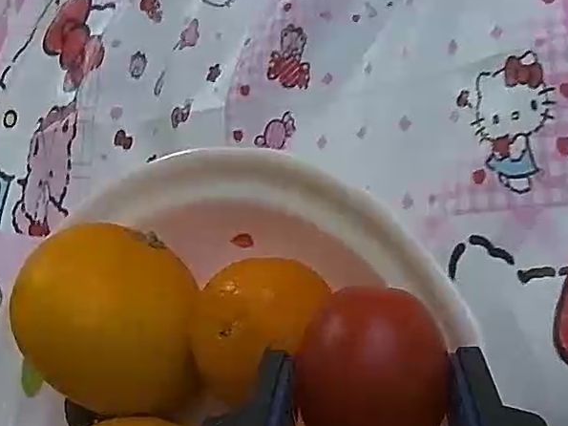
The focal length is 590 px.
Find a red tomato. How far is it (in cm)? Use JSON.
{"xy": [373, 369], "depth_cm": 10.8}
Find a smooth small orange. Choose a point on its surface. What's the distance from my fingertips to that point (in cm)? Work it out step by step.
Where the fingertips would meet: at (373, 380), depth ~ 12.9 cm
Smooth small orange: at (257, 305), depth ~ 14.5 cm
Forward = object depth - fingertip depth = 14.5 - 12.9 = 1.6 cm
Right of the fingertips ~ -2.9 cm
Down from the fingertips ~ -1.5 cm
Straight-line distance = sqrt(forward**2 + right**2 + down**2) = sqrt(1.6**2 + (-2.9)**2 + (-1.5)**2) = 3.6 cm
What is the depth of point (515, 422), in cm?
9.3
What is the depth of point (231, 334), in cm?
14.3
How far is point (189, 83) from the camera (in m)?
0.206
